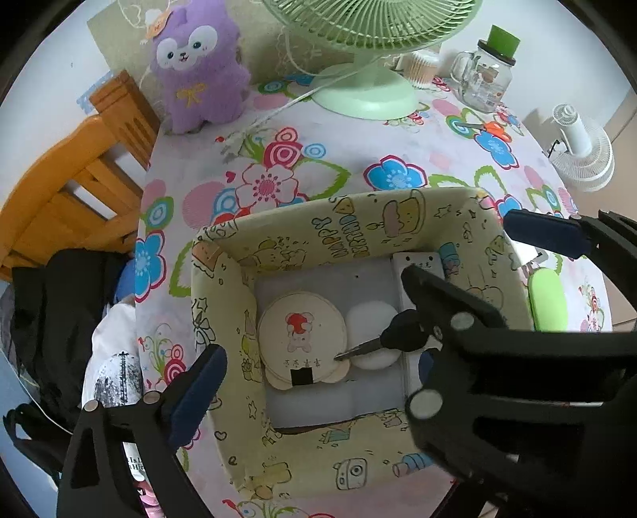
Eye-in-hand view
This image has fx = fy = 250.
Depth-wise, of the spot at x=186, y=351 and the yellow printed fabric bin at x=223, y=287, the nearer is the yellow printed fabric bin at x=223, y=287.
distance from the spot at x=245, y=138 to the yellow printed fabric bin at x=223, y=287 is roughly 0.234 m
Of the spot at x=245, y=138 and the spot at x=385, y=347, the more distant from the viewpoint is the spot at x=245, y=138.
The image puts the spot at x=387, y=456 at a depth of 0.101 m.
